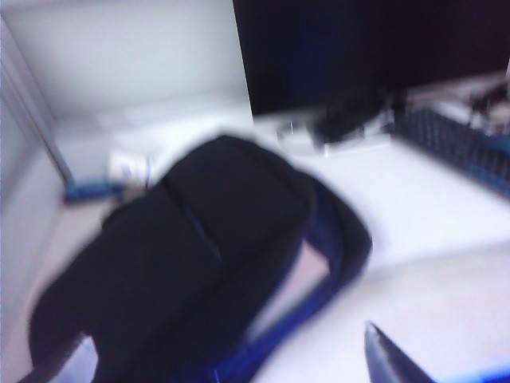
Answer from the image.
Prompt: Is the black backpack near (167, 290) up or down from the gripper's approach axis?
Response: The gripper should go down.

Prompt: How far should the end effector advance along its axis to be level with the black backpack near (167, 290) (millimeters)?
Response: Something like 235 mm.

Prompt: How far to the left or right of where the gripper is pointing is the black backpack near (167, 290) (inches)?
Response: 3.9 in to the left, approximately.

